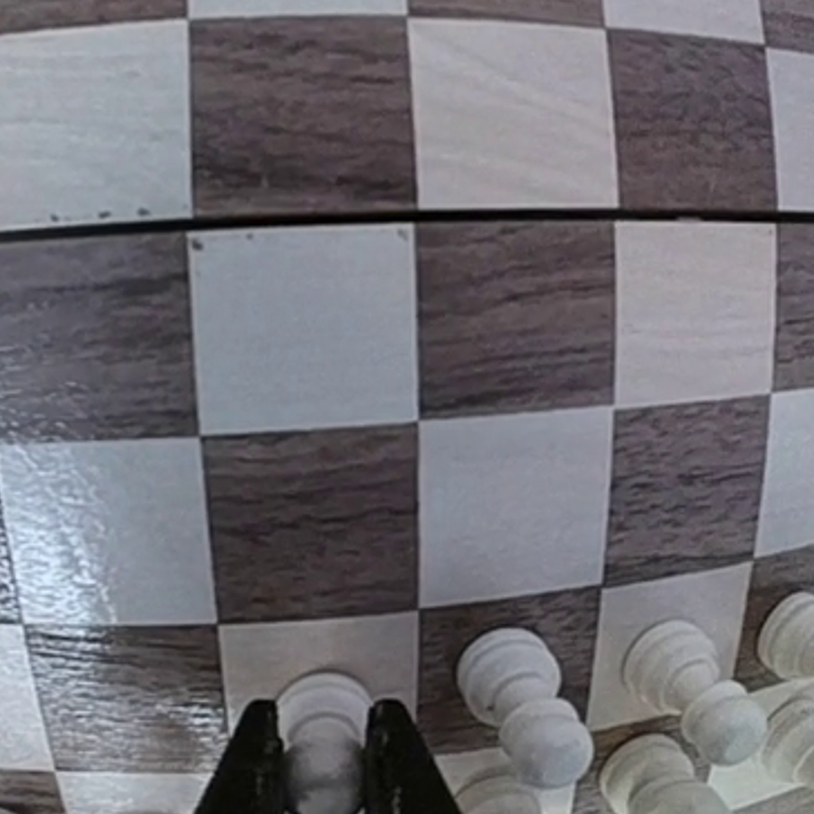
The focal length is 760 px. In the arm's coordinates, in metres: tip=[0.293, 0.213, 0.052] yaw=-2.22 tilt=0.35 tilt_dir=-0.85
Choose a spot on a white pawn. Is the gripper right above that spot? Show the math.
White pawn: pixel (508, 671)
Where the gripper would land: (325, 736)
Offset right in the image ≈ 0.029 m
Offset up in the image ≈ 0.000 m
Image right, in the arm's axes = (cos(yaw), sin(yaw)) = (cos(-2.22), sin(-2.22)) = (-0.605, -0.797)
Image up, in the arm's axes = (-sin(yaw), cos(yaw)) = (0.797, -0.605)
Move = offset right · image right + offset up · image up = 0.029 · (-0.605, -0.797) + 0.000 · (0.797, -0.605) = (-0.018, -0.023) m
Target = tip + move = (0.293, 0.213) + (-0.018, -0.023) = (0.275, 0.190) m
Length of the move = √((-0.018)² + (-0.023)²) = 0.029 m
Lined up (within 0.02 m)? 0.029 ≥ 0.02, so no
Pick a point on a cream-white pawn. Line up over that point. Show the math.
Cream-white pawn: pixel (801, 638)
Where the gripper would land: (325, 736)
Offset right in the image ≈ 0.086 m
Offset up in the image ≈ -0.005 m (measured parallel to the ground, though from here the point appears above the landing spot)
Image right, in the arm's axes = (cos(yaw), sin(yaw)) = (cos(-2.22), sin(-2.22)) = (-0.605, -0.797)
Image up, in the arm's axes = (-sin(yaw), cos(yaw)) = (0.797, -0.605)
Move = offset right · image right + offset up · image up = 0.086 · (-0.605, -0.797) + (-0.005) · (0.797, -0.605) = (-0.056, -0.066) m
Target = tip + move = (0.293, 0.213) + (-0.056, -0.066) = (0.237, 0.147) m
Length of the move = √((-0.056)² + (-0.066)²) = 0.087 m
Lined up before moving (within 0.02 m)? 0.087 ≥ 0.02, so no
